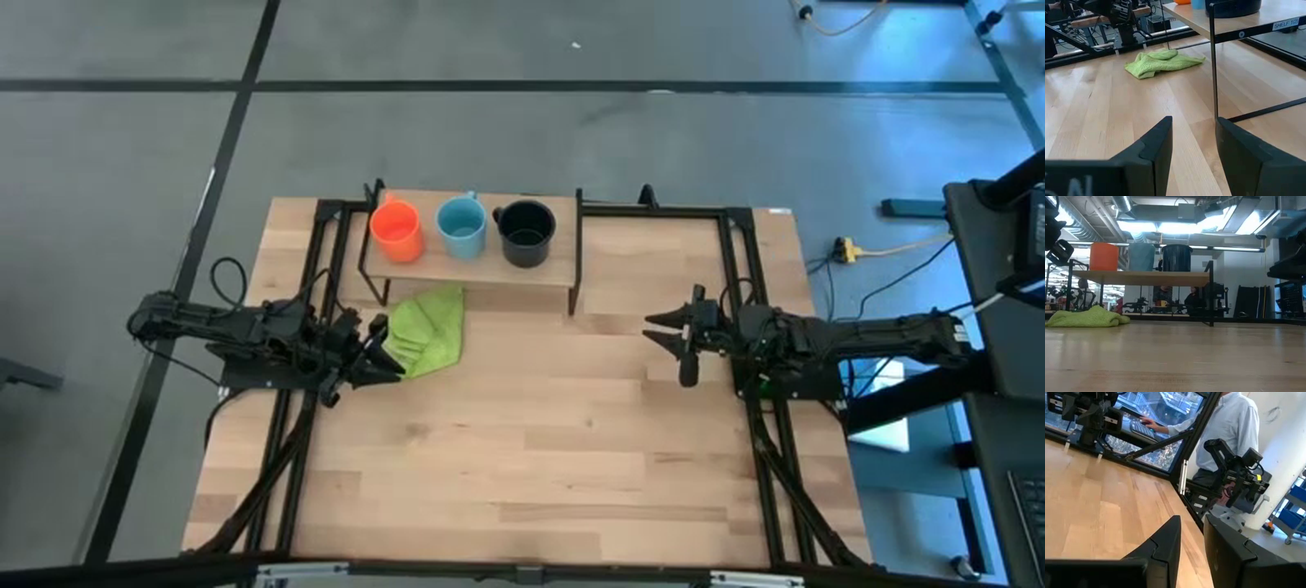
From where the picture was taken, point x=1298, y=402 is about 301.8 centimeters away.
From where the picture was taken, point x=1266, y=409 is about 314.3 centimeters away.
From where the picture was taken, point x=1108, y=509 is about 42.0 centimeters away.
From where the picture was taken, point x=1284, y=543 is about 328.5 centimeters away.
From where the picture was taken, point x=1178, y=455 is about 79.1 centimeters away.
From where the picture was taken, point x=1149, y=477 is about 74.4 centimeters away.
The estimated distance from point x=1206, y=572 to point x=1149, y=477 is 45.1 centimeters.
